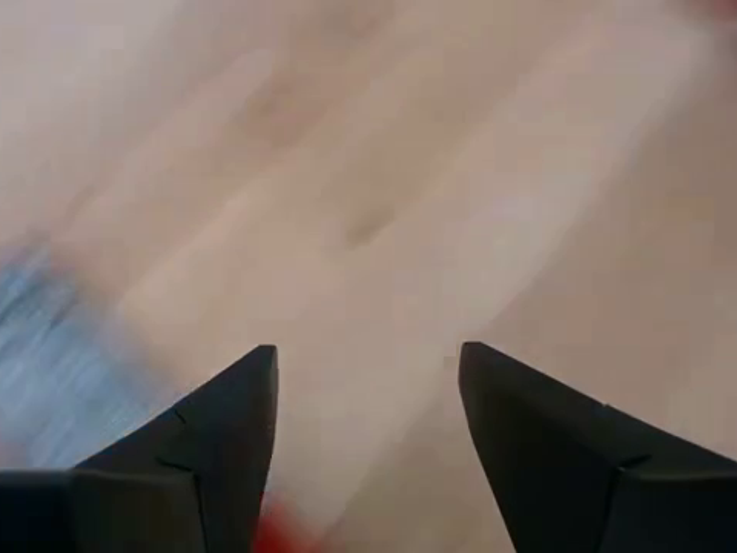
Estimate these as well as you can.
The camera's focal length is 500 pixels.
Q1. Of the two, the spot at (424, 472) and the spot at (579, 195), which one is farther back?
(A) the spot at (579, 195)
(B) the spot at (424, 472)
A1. A

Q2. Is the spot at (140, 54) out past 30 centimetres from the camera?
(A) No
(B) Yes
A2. A

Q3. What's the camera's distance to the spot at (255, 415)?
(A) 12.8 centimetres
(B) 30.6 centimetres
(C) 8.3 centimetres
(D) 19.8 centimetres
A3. C

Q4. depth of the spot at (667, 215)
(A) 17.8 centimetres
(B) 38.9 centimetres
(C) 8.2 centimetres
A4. A

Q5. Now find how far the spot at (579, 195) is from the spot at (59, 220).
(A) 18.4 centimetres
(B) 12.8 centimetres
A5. A

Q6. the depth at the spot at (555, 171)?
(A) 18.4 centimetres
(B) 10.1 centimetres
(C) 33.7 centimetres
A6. A

